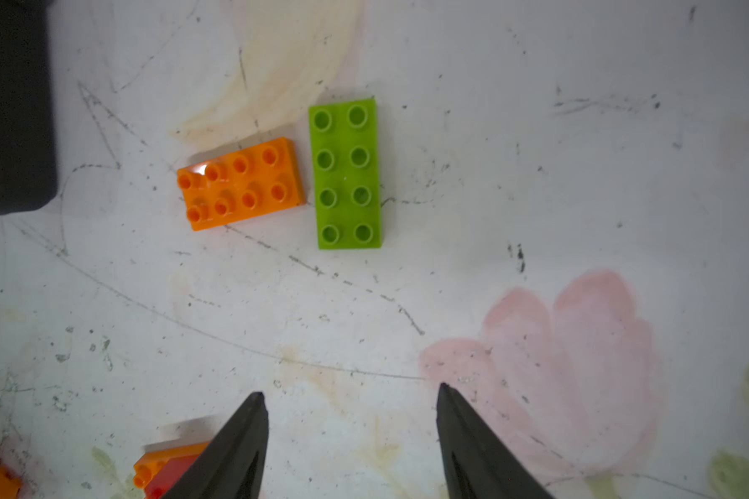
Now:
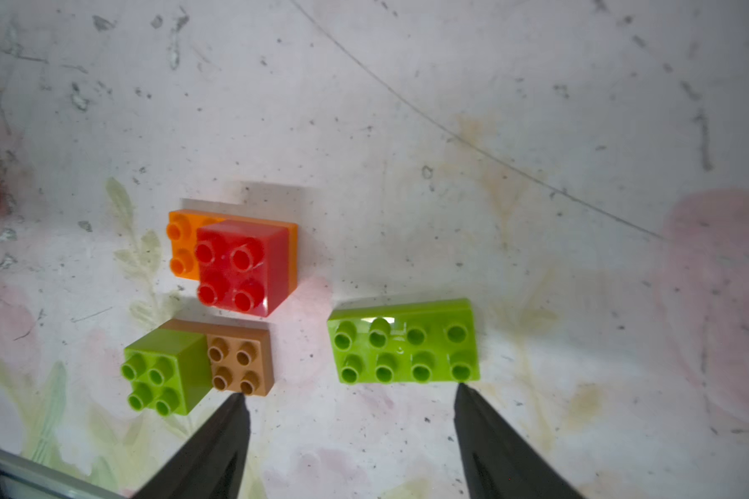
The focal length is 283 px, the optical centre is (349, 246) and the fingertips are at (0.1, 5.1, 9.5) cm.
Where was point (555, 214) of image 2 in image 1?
[360, 384]
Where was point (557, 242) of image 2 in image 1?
[370, 400]
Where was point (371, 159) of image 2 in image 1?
[242, 386]
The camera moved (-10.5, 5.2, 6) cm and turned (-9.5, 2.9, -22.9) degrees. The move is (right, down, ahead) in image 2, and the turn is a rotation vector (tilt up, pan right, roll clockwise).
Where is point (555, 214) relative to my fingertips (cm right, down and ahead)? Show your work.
In image 1: (360, 384)
Lens distortion: small
Corrected for the turn = (360, 384) rotated by (9.5, -2.9, 22.9) degrees = (303, 322)
Disparity in x = 303 - 555 = -252 px
Pixels from centre = 303 - 349 = -46 px
Depth = (focal length * move right - pixels from centre * move ahead) / disparity = (283 * (-10.5) - (-46) * 6) / (-252) = (-2971.5 - (-276)) / (-252) = -2695.5 / (-252) = 10.7 cm
Right of the camera = (x - centre x) * depth / focal length = (555 - 349) * 10.7 / 283 = 7.8 cm
Down from the camera = (y - centre y) * depth / focal length = (214 - 246) * 10.7 / 283 = -1.2 cm
Offset = (right, down, depth) - fingertips = (7.8, -1.2, 10.7) - (0.1, 5.1, 9.5) = (7.7, -6.3, 1.2) cm
Would the fingertips close on that exact spot? no
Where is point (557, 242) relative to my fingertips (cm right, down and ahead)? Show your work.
In image 1: (370, 400)
Lens distortion: small
Corrected for the turn = (370, 400) rotated by (9.5, -2.9, 22.9) degrees = (307, 339)
Disparity in x = 307 - 557 = -250 px
Pixels from centre = 307 - 349 = -42 px
Depth = (focal length * move right - pixels from centre * move ahead) / disparity = (283 * (-10.5) - (-42) * 6) / (-250) = (-2971.5 - (-252)) / (-250) = -2719.5 / (-250) = 10.9 cm
Right of the camera = (x - centre x) * depth / focal length = (557 - 349) * 10.9 / 283 = 8.0 cm
Down from the camera = (y - centre y) * depth / focal length = (242 - 246) * 10.9 / 283 = -0.2 cm
Offset = (right, down, depth) - fingertips = (8.0, -0.2, 10.9) - (0.1, 5.1, 9.5) = (7.9, -5.3, 1.4) cm
Would the fingertips close on that exact spot? no
